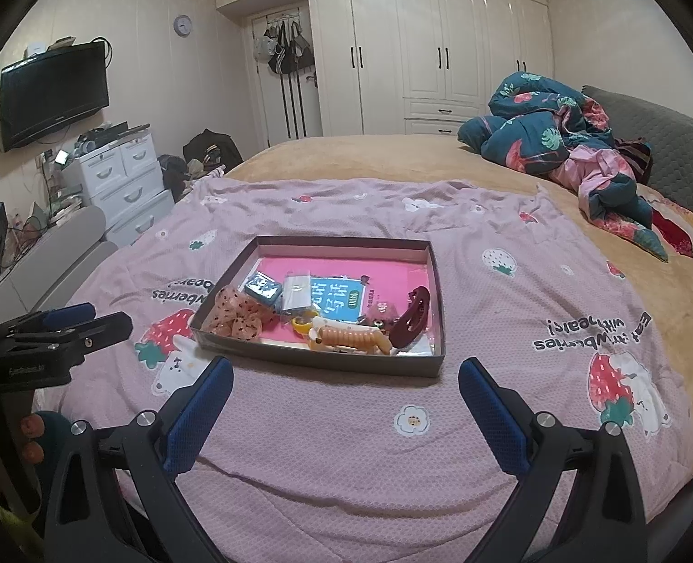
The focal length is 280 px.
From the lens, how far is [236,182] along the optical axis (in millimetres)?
848

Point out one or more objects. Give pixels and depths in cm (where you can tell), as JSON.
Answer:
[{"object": "shallow cardboard tray", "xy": [432, 363], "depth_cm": 26.5}, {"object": "clear plastic packet", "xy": [296, 292]}, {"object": "orange spiral hair tie", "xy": [349, 337]}, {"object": "strawberry-print pink blanket", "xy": [349, 438], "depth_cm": 23.0}]

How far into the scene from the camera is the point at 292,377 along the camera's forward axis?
0.950 ft

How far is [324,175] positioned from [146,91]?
71.71 inches

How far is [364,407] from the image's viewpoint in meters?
0.256

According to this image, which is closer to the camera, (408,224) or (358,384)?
(358,384)

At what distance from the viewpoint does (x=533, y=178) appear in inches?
34.20

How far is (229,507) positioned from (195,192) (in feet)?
2.966

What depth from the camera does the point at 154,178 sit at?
4.206 ft

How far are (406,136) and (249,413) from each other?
1.695 metres

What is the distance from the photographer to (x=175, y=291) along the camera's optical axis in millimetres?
420

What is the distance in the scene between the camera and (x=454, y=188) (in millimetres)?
649

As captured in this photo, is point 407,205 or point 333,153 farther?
point 333,153

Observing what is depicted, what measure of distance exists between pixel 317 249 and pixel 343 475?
354mm

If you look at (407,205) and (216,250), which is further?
(407,205)

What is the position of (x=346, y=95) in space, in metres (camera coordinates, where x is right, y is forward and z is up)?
(-0.003, 2.218, 1.757)

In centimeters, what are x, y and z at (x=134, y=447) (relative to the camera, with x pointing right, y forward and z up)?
(-5.8, 4.9, -4.5)

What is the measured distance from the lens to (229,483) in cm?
19.1
